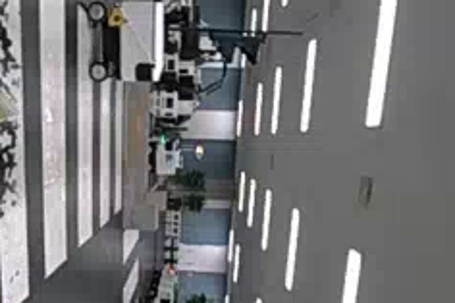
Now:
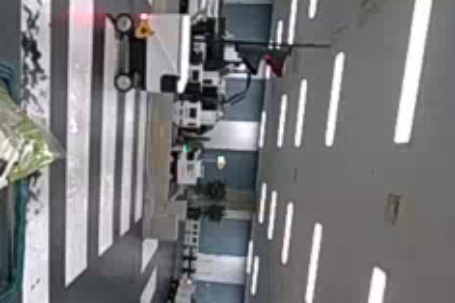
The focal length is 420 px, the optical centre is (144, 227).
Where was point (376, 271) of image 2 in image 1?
[352, 253]
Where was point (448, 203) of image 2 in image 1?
[417, 183]
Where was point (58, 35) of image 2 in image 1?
[29, 24]
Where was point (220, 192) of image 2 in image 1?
[199, 181]
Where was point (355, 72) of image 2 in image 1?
[327, 59]
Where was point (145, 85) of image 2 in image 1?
[120, 75]
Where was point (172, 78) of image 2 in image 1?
[147, 66]
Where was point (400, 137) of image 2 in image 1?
[371, 122]
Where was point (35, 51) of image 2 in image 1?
[5, 38]
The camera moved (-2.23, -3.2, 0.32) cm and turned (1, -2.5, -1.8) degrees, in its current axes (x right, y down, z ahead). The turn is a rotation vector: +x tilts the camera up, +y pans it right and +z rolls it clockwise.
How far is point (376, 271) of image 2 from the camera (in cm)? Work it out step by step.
In image 1: (352, 253)
Lens distortion: small
With the camera's turn undone = (352, 253) rotated by (-1, 2.5, 1.8) degrees = (375, 268)
Parallax in y = 268 − 271 = -3 px, too small to triangulate
Estimated depth ≈ 393.5 cm
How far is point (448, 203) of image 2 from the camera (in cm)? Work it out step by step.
In image 1: (417, 183)
Lens distortion: small
With the camera's turn undone = (417, 183) rotated by (-1, 2.5, 1.8) degrees = (445, 198)
Parallax in y = 198 − 203 = -5 px, too small to triangulate
Estimated depth ≈ 288.4 cm
